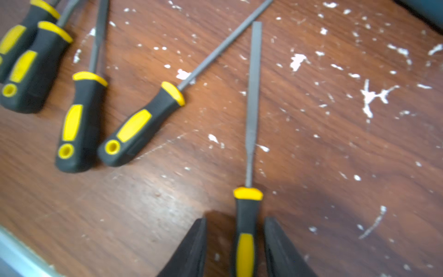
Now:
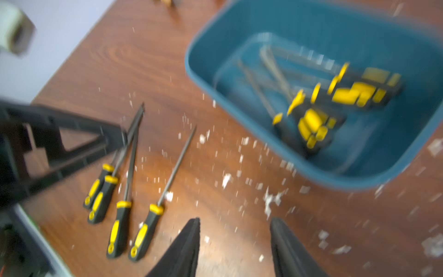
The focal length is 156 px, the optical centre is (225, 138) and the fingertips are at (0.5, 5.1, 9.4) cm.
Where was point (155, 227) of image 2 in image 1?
[163, 124]
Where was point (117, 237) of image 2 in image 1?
[79, 132]
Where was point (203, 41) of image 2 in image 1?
out of view
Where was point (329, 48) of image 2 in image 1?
out of view
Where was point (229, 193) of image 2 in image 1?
[305, 80]
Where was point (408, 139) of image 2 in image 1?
out of view
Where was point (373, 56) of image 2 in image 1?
out of view
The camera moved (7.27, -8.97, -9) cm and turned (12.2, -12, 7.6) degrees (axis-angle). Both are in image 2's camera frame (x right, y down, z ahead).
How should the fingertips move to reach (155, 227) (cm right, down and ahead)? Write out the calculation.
Same point in image 1: (163, 124)
Lens distortion: small, but non-square pixels can throw off triangulation
Depth by eye ≈ 20.7 cm
Right of the camera ≈ -9.3 cm
Down from the camera ≈ 11.0 cm
From the fingertips = (right, down, depth) - fingertips = (-9.3, 11.0, 20.7) - (0.5, 5.1, 9.4) = (-9.8, 5.9, 11.3) cm
Is that point where the fingertips would close? no
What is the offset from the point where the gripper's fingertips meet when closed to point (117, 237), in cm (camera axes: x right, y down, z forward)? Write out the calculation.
Same point in image 1: (79, 132)
Lens distortion: small, but non-square pixels can throw off triangulation
Depth by eye ≈ 20.1 cm
Right of the camera ≈ -14.1 cm
Down from the camera ≈ 11.9 cm
From the fingertips = (right, down, depth) - fingertips = (-14.1, 11.9, 20.1) - (0.5, 5.1, 9.4) = (-14.6, 6.8, 10.7) cm
Is that point where the fingertips would close? no
